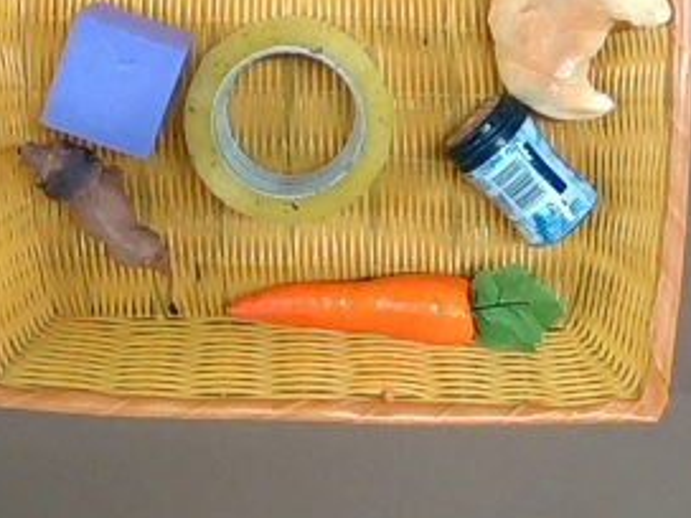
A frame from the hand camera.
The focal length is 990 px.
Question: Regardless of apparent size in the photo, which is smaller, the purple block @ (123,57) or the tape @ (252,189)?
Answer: purple block

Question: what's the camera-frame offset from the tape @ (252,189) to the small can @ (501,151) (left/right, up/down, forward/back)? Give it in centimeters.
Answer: 13.5 to the right; 2.1 up; 0.5 back

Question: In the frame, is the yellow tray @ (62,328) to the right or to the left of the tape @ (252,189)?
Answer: left

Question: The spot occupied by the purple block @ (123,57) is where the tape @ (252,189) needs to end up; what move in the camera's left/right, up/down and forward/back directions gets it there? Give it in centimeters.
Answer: 6.5 to the left; 6.8 up; 3.2 back

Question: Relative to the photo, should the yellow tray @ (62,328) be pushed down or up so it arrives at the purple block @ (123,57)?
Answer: up

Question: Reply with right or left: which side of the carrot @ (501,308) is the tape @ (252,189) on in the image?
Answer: left

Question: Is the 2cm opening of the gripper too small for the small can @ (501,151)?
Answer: Yep.

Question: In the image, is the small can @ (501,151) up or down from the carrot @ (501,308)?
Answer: up

